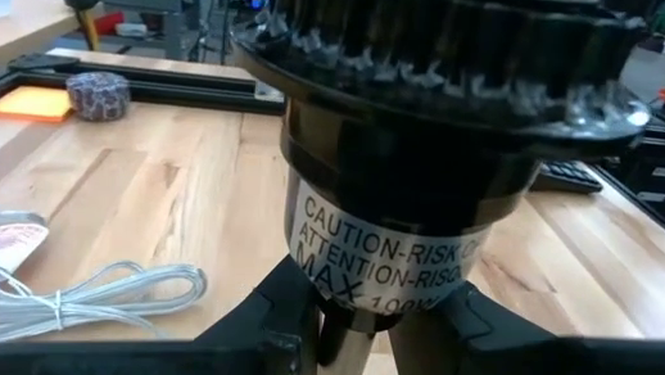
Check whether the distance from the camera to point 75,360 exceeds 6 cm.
Nope.

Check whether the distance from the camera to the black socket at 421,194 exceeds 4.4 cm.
Yep.

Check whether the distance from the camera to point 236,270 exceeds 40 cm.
Nope.

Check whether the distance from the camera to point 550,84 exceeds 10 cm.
Nope.

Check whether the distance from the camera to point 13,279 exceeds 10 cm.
Yep.

